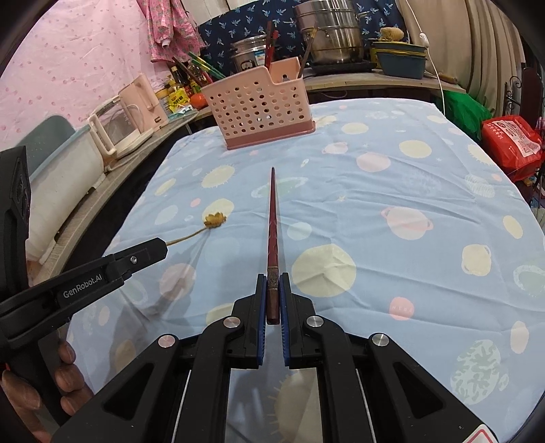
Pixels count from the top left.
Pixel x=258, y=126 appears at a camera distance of 362 millimeters.
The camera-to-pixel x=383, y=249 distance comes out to 162 millimeters.
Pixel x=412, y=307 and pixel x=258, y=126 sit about 369 millimeters from each other.
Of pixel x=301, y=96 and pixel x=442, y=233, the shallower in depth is pixel x=442, y=233.
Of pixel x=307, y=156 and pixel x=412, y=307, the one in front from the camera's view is pixel x=412, y=307.
